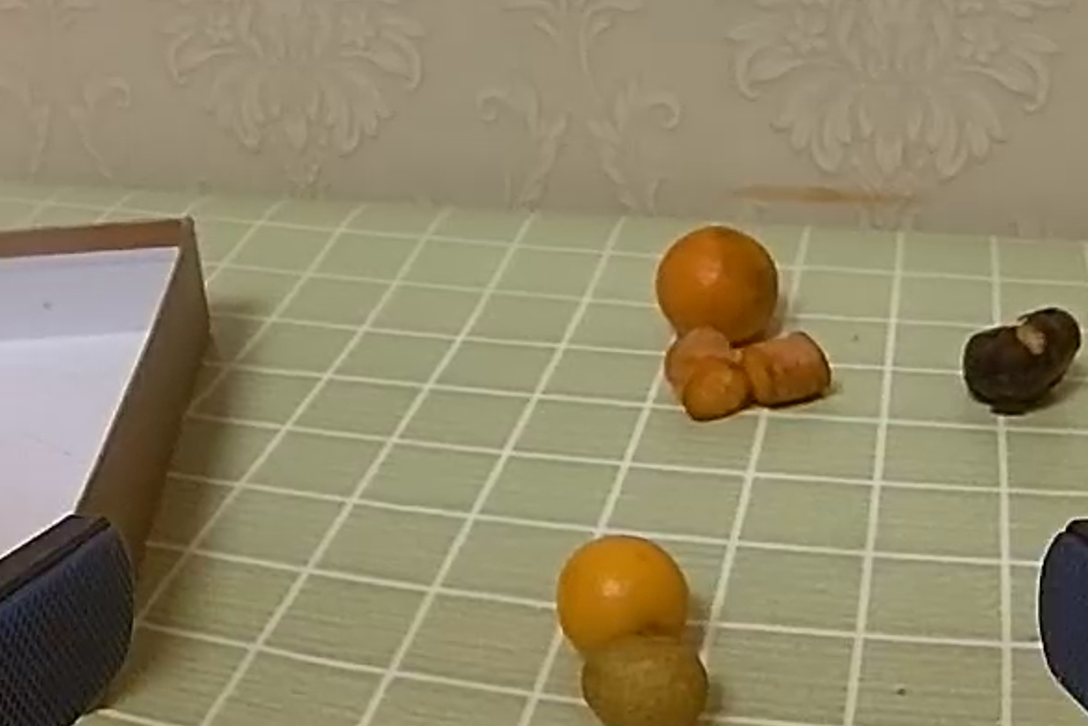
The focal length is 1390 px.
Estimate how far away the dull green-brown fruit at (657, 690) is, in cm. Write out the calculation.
True span: about 2.8 cm
Edge pixels: (581, 690), (707, 690)
Apparent span = 707 - 581 = 126 px
Distance = focal length * true span / apparent span = 1390 * 2.8 / 126 = 30.9 cm
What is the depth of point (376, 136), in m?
0.621
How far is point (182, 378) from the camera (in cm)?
44.4
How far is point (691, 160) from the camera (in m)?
0.590
